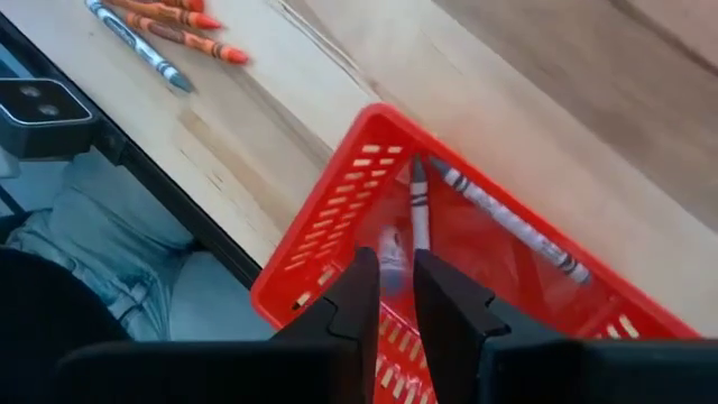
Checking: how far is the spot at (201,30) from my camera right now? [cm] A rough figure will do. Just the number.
21
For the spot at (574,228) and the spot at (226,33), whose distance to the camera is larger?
spot at (226,33)
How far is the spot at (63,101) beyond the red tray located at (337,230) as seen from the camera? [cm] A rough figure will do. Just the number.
5
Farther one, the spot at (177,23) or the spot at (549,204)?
spot at (177,23)
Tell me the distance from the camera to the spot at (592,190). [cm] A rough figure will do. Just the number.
16
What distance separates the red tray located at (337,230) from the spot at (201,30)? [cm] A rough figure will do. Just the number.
14
